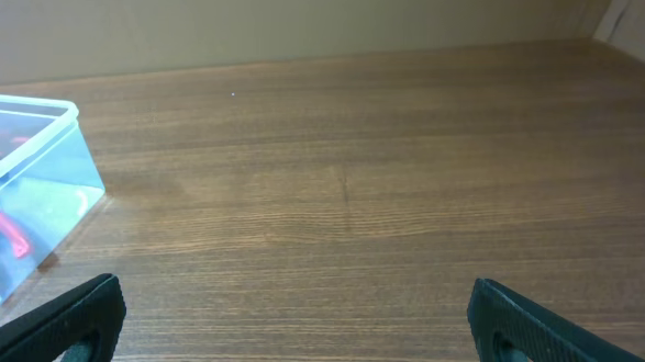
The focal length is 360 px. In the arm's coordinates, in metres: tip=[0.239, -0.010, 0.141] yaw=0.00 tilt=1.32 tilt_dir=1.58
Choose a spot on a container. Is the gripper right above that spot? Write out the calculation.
Container: at (17, 208)
Going straight down, the gripper lands: below the picture
Offset right in the picture ~ -0.222 m
Offset up in the picture ~ 0.137 m
Picture right, in the arm's axes = (cos(yaw), sin(yaw)) = (cos(0.00), sin(0.00)) = (1.000, 0.000)
Picture up, in the arm's axes = (-sin(yaw), cos(yaw)) = (0.000, 1.000)
Move = offset right * picture right + offset up * picture up = -0.222 * (1.000, 0.000) + 0.137 * (0.000, 1.000) = (-0.222, 0.137) m
New position = tip + move = (0.239, -0.010) + (-0.222, 0.137) = (0.017, 0.127) m
Distance to move = sqrt((-0.222)**2 + 0.137**2) = 0.261 m
Lined up (within 0.02 m)? 0.261 >= 0.02, so no
